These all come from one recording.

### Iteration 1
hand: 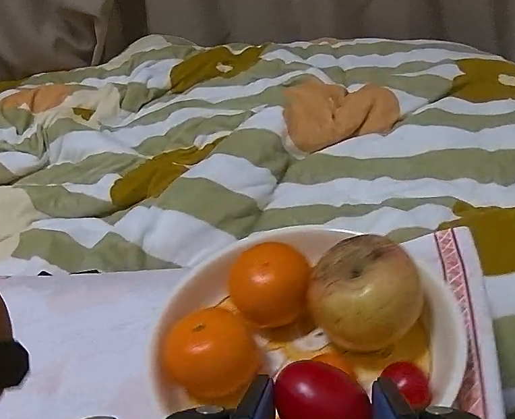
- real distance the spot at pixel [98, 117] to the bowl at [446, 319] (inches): 38.7
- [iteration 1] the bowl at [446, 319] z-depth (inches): 11.4

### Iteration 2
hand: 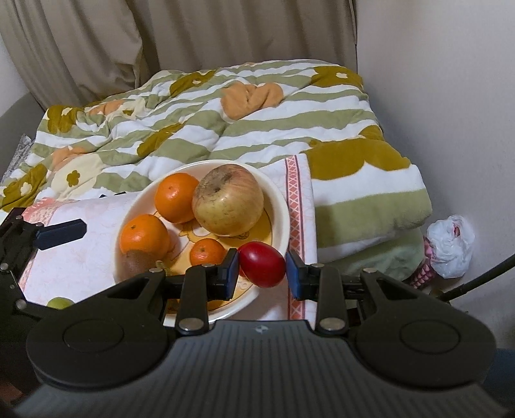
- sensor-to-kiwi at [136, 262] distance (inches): 7.0

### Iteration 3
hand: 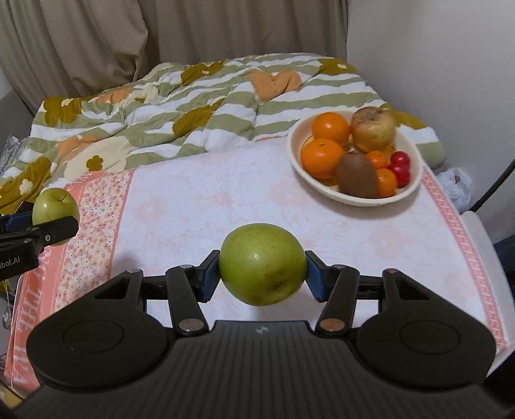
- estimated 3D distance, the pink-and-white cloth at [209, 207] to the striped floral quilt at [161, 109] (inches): 26.5

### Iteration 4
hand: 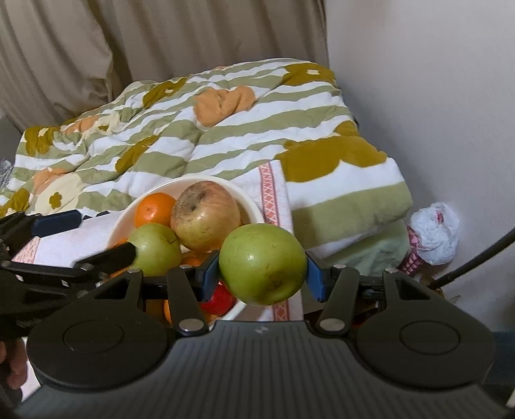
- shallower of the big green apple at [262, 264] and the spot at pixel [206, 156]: big green apple at [262, 264]
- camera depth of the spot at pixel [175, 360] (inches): 1.7
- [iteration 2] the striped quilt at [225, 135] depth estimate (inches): 28.1
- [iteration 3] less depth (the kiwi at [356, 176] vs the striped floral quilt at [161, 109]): kiwi
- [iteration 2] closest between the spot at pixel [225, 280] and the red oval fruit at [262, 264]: spot at pixel [225, 280]
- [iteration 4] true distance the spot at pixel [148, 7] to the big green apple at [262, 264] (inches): 53.6
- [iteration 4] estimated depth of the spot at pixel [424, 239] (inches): 18.9
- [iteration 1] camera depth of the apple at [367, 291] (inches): 10.8
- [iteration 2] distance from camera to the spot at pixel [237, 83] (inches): 32.5
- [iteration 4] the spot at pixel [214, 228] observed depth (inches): 8.3
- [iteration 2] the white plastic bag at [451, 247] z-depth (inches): 17.1
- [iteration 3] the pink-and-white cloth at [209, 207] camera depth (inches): 12.1
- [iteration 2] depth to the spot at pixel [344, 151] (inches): 17.0
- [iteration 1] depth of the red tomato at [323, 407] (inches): 4.9
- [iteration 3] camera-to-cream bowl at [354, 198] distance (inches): 9.9
